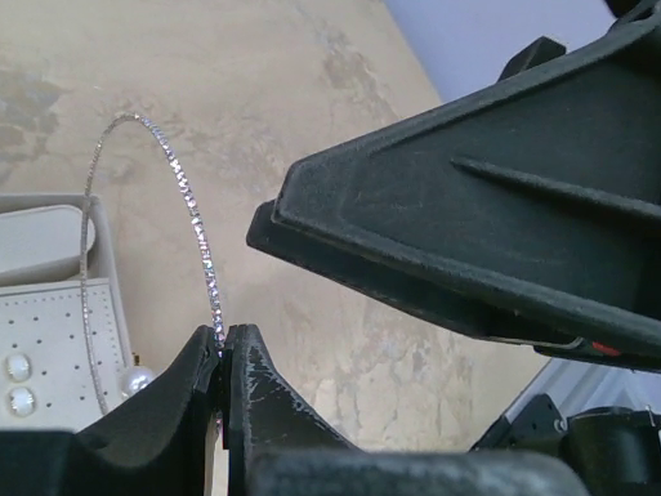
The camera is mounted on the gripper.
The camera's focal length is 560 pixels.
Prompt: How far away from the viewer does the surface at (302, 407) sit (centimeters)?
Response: 9.0

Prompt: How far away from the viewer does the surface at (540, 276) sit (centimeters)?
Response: 11.6

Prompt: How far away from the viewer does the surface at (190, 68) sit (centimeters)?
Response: 49.8

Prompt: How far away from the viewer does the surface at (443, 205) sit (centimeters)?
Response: 11.3

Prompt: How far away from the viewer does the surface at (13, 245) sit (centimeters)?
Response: 26.6

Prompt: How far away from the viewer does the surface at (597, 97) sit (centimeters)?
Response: 12.2

